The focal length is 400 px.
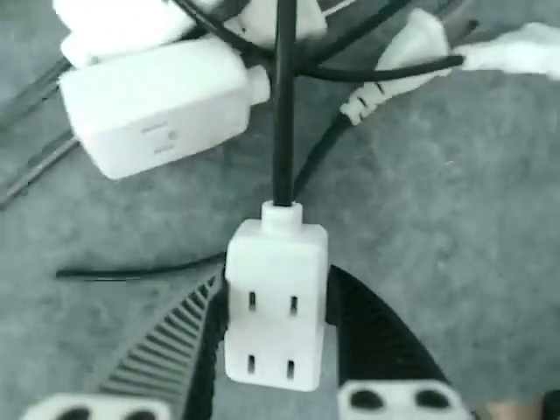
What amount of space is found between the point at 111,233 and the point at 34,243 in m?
0.026

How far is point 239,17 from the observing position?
11.5 centimetres

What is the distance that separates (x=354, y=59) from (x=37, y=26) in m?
0.101

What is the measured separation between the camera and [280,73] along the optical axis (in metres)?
0.103

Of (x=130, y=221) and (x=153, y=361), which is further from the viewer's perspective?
(x=130, y=221)

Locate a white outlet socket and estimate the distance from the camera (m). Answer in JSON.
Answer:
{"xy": [276, 306], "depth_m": 0.113}

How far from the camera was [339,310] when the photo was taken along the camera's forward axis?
0.341ft

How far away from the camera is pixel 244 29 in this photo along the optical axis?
0.379 ft

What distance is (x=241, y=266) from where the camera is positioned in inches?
4.45

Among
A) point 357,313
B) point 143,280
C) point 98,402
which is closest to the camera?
point 98,402

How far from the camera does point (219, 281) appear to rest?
0.114m

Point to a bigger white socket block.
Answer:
(158, 106)

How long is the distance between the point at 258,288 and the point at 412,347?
4.4cm

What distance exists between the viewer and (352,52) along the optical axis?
141mm

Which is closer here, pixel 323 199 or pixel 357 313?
pixel 357 313

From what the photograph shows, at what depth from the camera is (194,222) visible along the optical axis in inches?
5.47

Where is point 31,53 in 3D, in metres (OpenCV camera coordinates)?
(-0.071, -0.045, 0.116)

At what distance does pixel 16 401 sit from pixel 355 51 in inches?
7.60

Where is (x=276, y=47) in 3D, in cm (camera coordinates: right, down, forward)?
(0.1, -4.2, 10.4)
